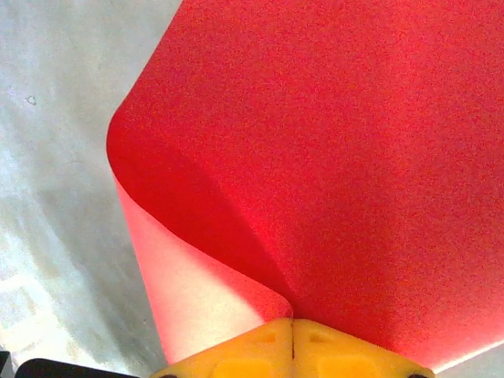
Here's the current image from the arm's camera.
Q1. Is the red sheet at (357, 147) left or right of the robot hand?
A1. right

